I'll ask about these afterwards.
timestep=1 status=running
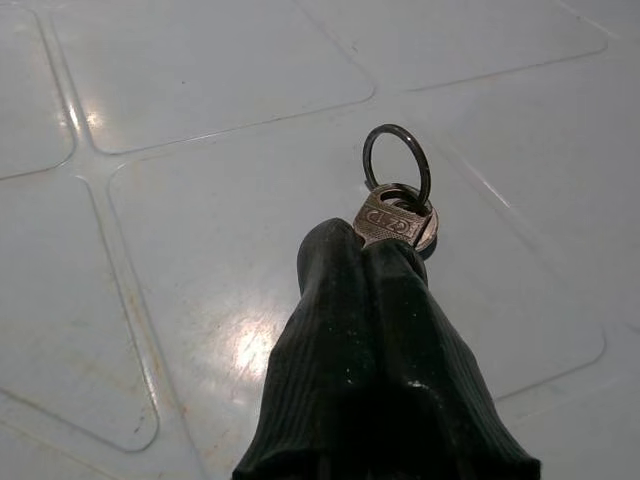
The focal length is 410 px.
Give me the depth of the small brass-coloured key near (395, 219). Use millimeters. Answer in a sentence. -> The small brass-coloured key near (395, 219) has a depth from the camera of 135 millimetres.
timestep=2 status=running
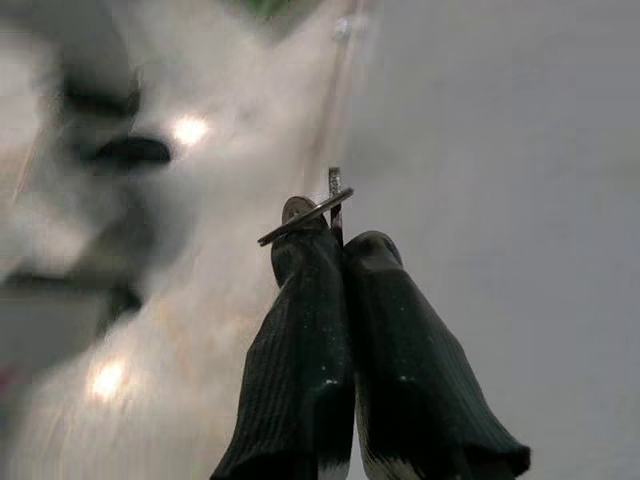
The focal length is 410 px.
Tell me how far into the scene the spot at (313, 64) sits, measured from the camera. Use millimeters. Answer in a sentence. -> The depth at the spot at (313, 64) is 815 millimetres.
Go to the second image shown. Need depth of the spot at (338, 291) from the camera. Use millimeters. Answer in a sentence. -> The spot at (338, 291) sits 70 millimetres from the camera.
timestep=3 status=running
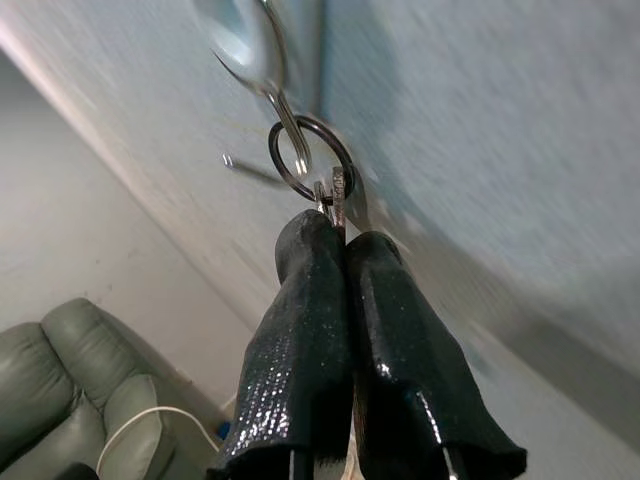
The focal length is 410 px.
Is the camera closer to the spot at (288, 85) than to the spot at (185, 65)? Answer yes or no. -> Yes
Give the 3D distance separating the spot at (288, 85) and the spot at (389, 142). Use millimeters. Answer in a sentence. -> Taking depth into account, the spot at (288, 85) and the spot at (389, 142) are 28 millimetres apart.
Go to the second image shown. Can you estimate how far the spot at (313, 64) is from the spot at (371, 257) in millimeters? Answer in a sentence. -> The estimated distance from the spot at (313, 64) to the spot at (371, 257) is 812 millimetres.
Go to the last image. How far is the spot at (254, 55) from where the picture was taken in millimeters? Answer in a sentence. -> The distance from the camera to the spot at (254, 55) is 89 millimetres.
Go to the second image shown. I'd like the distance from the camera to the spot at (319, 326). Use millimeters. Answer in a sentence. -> The distance between the lens and the spot at (319, 326) is 62 millimetres.
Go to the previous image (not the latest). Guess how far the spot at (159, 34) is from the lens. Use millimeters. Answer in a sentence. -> The camera's distance to the spot at (159, 34) comes out to 841 millimetres.
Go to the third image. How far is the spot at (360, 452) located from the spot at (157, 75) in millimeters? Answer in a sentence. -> From the spot at (360, 452) to the spot at (157, 75) it is 173 millimetres.
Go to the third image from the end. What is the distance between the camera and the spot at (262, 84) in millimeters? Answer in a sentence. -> Measured from the camera, the spot at (262, 84) is 151 millimetres away.
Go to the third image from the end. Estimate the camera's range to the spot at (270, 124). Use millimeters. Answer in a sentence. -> The z-distance from the camera to the spot at (270, 124) is 139 millimetres.
